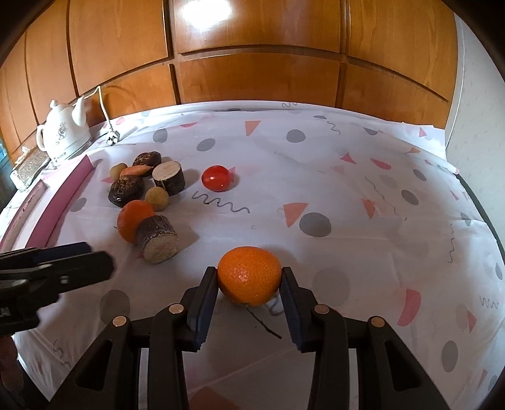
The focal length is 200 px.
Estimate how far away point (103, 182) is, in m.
0.227
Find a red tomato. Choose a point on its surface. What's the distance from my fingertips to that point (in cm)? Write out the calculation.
Where the fingertips would meet: at (250, 273), depth ≈ 12.9 cm
Red tomato: at (215, 178), depth ≈ 19.7 cm
Ahead = object depth - fingertip depth = 19.7 - 12.9 = 6.8 cm
Right of the fingertips ≈ -3.5 cm
Down from the fingertips ≈ -7.9 cm
Distance = √(ahead² + right² + down²) = √(6.8² + (-3.5)² + (-7.9)²) = 11.0 cm
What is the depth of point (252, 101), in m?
0.370
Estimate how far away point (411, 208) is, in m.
0.178
